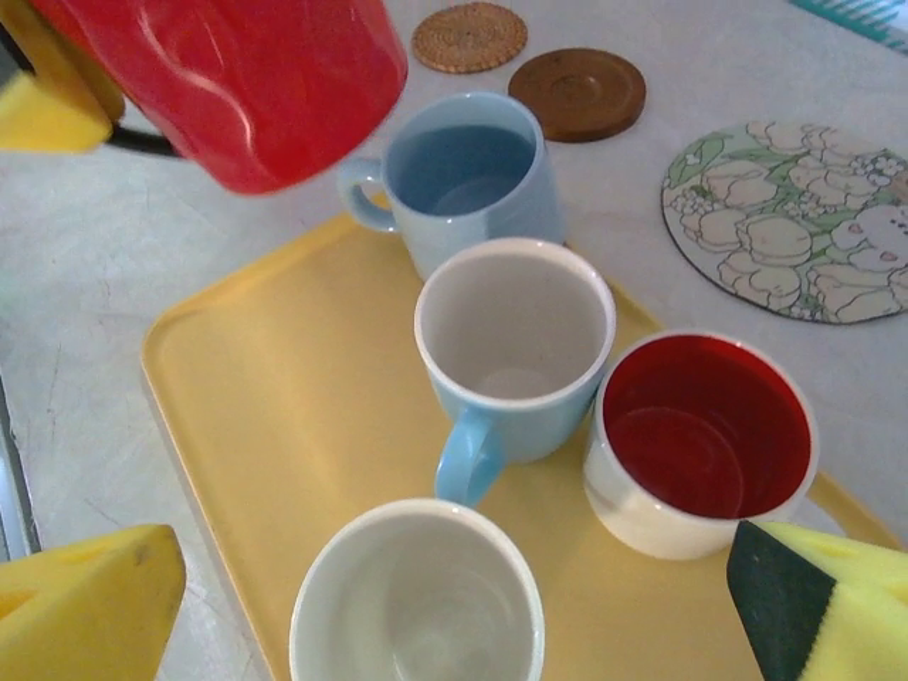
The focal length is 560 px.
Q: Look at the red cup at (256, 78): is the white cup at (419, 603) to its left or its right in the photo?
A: right
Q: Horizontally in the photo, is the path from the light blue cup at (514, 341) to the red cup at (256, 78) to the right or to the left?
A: left
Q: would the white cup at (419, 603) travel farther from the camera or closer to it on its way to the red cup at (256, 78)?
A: closer
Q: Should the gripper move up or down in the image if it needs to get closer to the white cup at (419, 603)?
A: down
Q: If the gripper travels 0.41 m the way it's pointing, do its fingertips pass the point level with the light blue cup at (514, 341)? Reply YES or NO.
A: YES.
